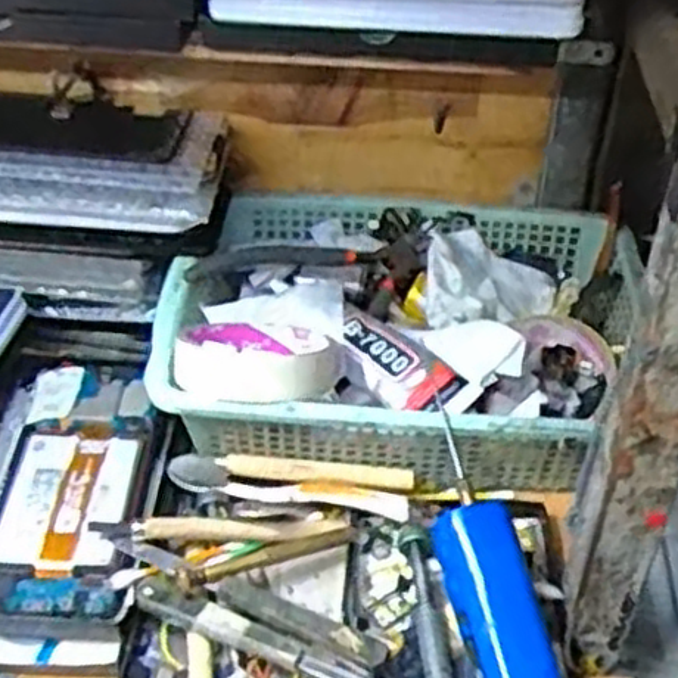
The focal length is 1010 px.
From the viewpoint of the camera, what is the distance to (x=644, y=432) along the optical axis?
1.279 ft

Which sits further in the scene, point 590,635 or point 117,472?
point 117,472

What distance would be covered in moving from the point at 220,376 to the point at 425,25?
0.659 feet

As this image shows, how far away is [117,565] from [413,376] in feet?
0.585

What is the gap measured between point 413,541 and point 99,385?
0.640 ft

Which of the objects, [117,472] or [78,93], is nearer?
[117,472]

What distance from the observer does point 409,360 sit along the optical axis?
54.9 centimetres

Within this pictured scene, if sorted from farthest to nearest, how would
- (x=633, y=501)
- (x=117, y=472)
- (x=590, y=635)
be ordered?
(x=117, y=472) > (x=590, y=635) > (x=633, y=501)

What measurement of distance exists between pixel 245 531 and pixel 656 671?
0.852ft

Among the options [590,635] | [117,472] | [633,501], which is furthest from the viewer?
[117,472]

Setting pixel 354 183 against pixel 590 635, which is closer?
pixel 590 635

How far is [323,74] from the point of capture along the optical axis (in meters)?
0.593

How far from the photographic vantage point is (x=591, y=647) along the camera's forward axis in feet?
1.578

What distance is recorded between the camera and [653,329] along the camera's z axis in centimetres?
35.9

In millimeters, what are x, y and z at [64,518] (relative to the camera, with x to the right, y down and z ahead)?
(-133, 88, 504)

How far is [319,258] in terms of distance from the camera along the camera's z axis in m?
0.614

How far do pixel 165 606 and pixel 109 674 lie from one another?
0.038m

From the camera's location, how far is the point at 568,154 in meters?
0.615

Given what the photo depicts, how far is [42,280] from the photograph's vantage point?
1.935 feet

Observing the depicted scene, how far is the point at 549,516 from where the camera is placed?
1.804ft

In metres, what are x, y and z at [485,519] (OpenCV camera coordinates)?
(0.067, 0.081, 0.452)

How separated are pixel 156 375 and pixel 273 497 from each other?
8.8 cm

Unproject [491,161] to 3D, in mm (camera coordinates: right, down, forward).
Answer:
(95, -110, 621)
